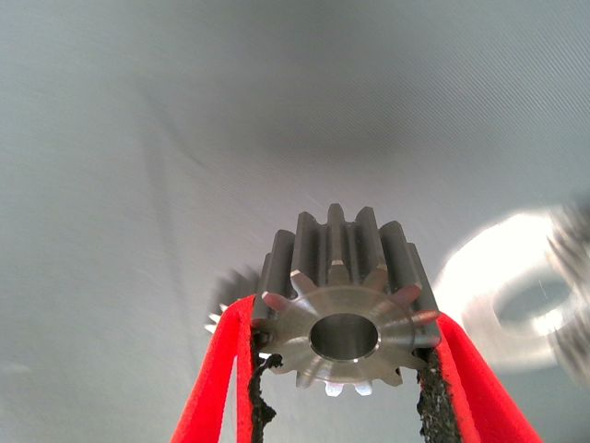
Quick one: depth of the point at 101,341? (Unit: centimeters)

~24.9 centimeters

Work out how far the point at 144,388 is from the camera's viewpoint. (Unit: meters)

~0.281 meters

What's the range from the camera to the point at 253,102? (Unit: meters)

~0.164 meters

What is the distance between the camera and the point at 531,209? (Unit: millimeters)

~203 millimeters

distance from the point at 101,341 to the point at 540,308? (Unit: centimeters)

~30.5 centimeters

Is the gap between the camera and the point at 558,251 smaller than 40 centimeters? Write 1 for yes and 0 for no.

1

